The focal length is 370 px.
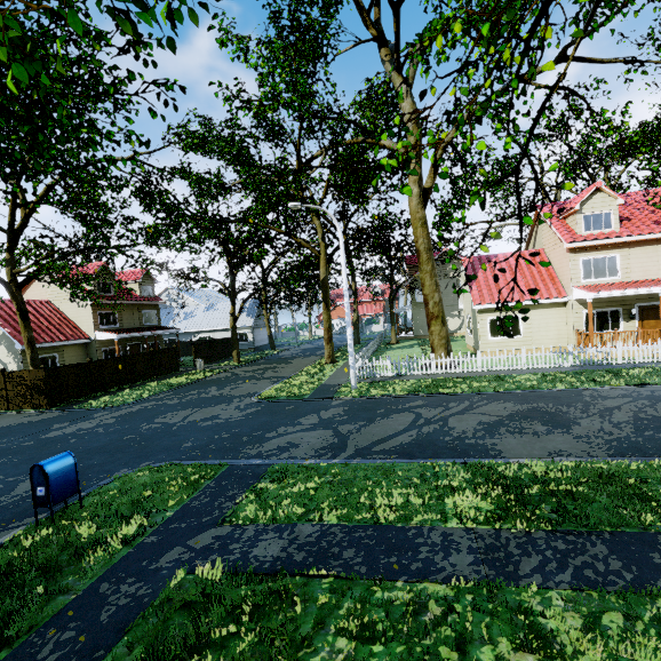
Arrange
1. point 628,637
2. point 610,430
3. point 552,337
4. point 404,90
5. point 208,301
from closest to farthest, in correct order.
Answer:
1. point 628,637
2. point 610,430
3. point 404,90
4. point 552,337
5. point 208,301

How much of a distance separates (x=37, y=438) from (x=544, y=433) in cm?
1765

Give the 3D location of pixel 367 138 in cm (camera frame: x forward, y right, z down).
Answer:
(2358, 239, -1228)

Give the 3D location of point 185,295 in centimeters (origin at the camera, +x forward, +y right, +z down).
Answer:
(5034, -1969, -470)

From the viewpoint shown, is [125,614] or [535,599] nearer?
[535,599]

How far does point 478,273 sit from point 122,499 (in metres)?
22.6

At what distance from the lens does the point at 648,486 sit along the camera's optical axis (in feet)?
20.8

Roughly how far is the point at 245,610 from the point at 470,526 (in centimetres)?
359

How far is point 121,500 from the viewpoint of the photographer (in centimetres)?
799

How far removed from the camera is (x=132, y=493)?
8423 millimetres

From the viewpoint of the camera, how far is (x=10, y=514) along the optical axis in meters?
8.11

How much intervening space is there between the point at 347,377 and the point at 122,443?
11.5 meters

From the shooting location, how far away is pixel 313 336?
6570 cm

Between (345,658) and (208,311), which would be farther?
(208,311)

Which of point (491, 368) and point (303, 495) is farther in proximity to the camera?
point (491, 368)

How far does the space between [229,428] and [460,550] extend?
31.6 ft

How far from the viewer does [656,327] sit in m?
20.0

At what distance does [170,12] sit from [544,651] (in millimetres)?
6042

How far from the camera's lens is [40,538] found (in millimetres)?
6862

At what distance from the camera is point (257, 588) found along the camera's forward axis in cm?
497

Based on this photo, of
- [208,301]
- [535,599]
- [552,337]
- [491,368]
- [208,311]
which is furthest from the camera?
[208,301]

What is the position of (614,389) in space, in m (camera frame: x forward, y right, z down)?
(13.55, 10.72, 2.23)

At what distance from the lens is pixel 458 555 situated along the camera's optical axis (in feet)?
17.0
